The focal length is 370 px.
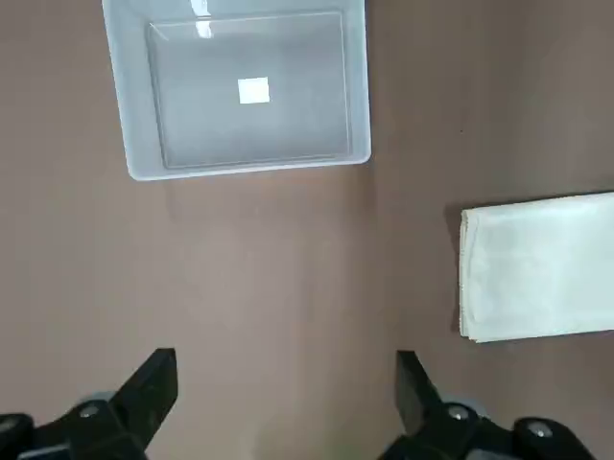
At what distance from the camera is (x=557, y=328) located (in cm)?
64.3

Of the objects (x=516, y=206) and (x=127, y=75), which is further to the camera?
(x=516, y=206)

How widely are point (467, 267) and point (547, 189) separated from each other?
18.3 centimetres

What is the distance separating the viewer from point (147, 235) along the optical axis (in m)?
0.605

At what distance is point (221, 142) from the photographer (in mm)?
584

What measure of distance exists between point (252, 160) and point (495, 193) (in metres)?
0.398

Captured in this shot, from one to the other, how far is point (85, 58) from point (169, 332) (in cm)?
45.0

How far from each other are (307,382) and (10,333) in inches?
20.31

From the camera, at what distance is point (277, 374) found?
65.5 cm

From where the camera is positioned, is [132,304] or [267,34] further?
[132,304]

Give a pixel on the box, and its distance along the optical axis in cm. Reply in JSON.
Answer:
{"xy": [241, 91], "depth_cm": 57.1}

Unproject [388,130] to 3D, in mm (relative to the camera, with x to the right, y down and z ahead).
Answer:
(125, -165, 586)

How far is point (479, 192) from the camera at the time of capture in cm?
60.6

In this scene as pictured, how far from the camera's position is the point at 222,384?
65.6 cm

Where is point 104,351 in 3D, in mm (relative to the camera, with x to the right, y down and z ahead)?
(-354, 201, 639)

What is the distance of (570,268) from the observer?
62.4cm

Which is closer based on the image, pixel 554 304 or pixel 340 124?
pixel 340 124

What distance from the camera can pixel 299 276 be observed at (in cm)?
62.4
